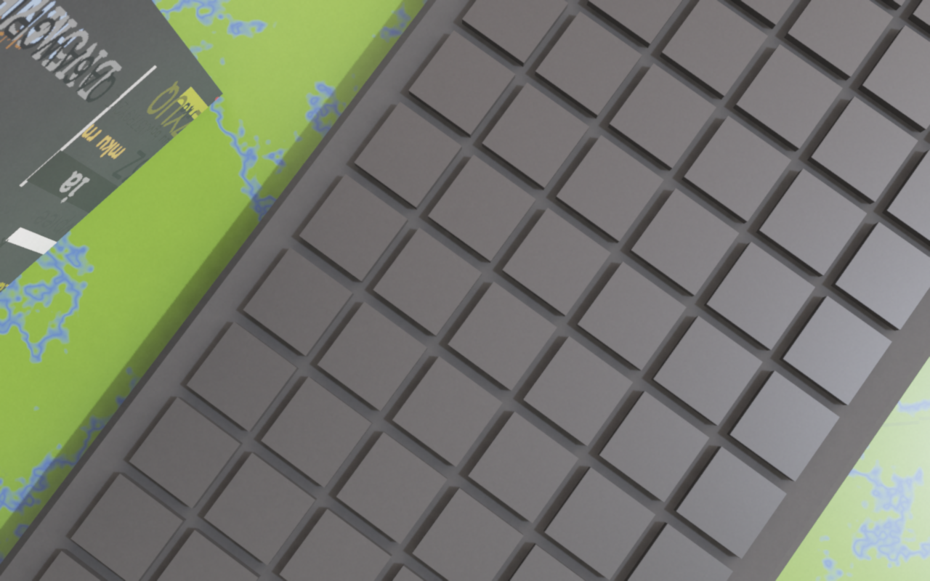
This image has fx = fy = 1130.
How much distance separates the camera from the surface at 9,307, in centimetres? 24.9 centimetres
What's the camera's distance to the surface at 746,569, in centimetres? 23.0 centimetres
i need the depth for the surface at 167,470
Use centimetres. 22.8 centimetres
The surface at 9,473 closer than 40 centimetres to the lens? yes
The surface at 355,481 is how far from the camera, in centimetres? 22.8 centimetres
